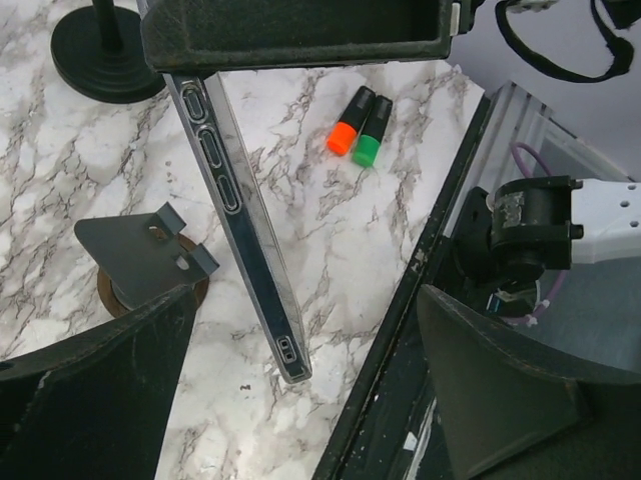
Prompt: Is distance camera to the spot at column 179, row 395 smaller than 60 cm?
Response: yes

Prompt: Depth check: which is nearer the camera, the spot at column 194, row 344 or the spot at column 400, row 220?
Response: the spot at column 194, row 344

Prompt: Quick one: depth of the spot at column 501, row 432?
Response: roughly 7.9 cm

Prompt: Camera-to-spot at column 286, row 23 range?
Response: roughly 10.6 cm

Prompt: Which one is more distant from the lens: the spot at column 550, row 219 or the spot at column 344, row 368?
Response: the spot at column 344, row 368

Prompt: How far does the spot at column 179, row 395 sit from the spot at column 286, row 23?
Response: roughly 32.0 cm

